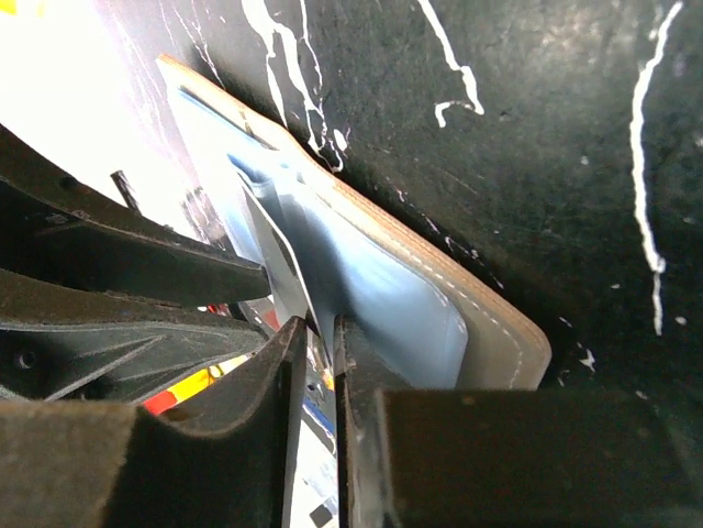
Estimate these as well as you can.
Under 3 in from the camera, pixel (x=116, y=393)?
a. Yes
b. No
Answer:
b. No
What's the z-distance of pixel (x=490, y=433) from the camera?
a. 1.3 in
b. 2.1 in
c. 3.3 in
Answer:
a. 1.3 in
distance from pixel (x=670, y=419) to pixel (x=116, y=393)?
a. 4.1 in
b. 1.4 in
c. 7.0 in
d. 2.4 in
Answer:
c. 7.0 in
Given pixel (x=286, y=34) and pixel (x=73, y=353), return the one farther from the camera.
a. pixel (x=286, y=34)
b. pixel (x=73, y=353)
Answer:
b. pixel (x=73, y=353)
